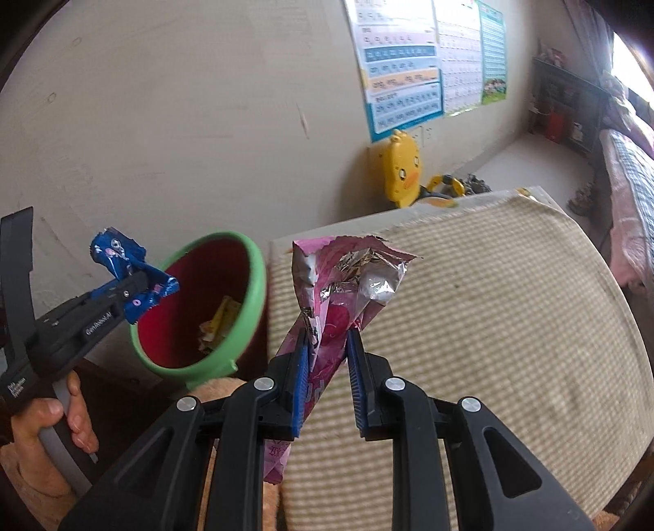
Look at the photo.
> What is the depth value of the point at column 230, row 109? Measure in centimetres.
38.3 centimetres
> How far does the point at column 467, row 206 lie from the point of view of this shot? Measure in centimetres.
34.5 centimetres
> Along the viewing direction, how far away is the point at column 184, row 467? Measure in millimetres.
40 millimetres
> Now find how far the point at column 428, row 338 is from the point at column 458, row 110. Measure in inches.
39.2 inches
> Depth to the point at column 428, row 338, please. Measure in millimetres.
245 millimetres
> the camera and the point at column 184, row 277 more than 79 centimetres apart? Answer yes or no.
No
